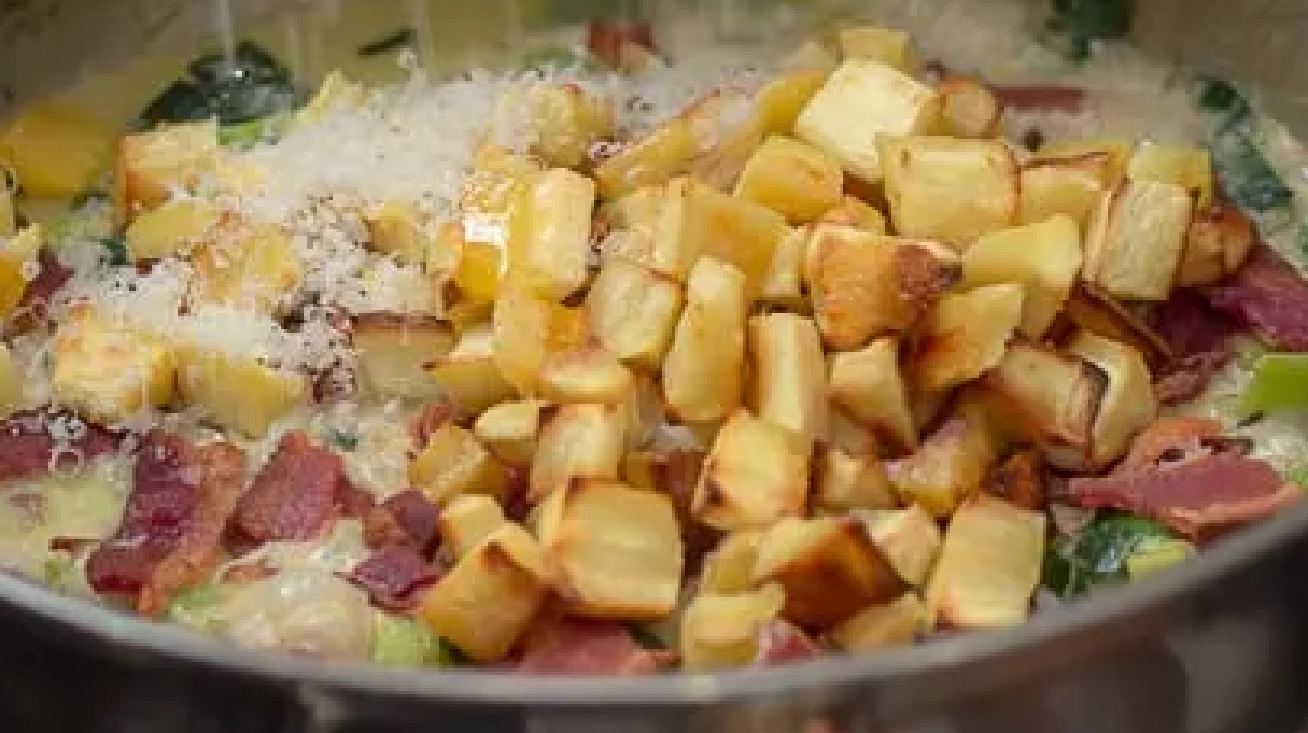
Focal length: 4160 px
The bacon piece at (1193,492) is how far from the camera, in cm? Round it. About 57 centimeters.
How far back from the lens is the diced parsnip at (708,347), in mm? Somewhere near 575 millimeters.
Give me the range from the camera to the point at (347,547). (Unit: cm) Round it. Roughly 57 centimeters from the viewpoint.
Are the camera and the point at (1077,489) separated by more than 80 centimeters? no
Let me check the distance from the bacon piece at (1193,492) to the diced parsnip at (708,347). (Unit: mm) My estimate is 69 millimeters.
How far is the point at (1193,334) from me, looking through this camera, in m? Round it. Around 0.62 meters.
